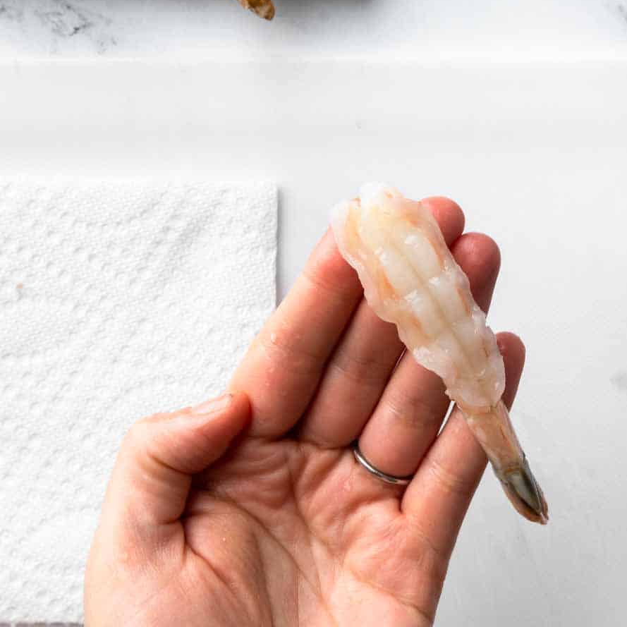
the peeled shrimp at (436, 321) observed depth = 17 inches
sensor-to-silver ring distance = 19 inches
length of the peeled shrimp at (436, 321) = 4 inches
